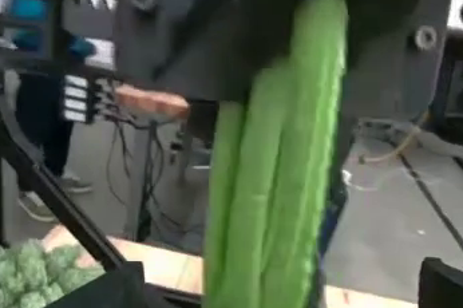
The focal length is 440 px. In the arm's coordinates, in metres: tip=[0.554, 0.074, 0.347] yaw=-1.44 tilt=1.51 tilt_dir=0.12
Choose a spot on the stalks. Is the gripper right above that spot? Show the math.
Stalks: pixel (272, 200)
Spot straight below the gripper: (289, 283)
Gap right in the image ≈ -0.012 m
Gap up in the image ≈ -0.016 m, ignoring height (the point only appears above the landing spot because of the viewpoint)
Image right, in the arm's axes = (cos(yaw), sin(yaw)) = (cos(-1.44), sin(-1.44)) = (0.130, -0.991)
Image up, in the arm's axes = (-sin(yaw), cos(yaw)) = (0.991, 0.130)
Move = gap right × image right + gap up × image up = -0.012 × (0.130, -0.991) + (-0.016) × (0.991, 0.130) = (-0.017, 0.010) m
Goal = tip + move = (0.554, 0.074) + (-0.017, 0.010) = (0.537, 0.084) m
Distance to move = √((-0.017)² + 0.010²) = 0.01972 m
Lined up (within 0.02 m)? 0.01972 < 0.02, so yes
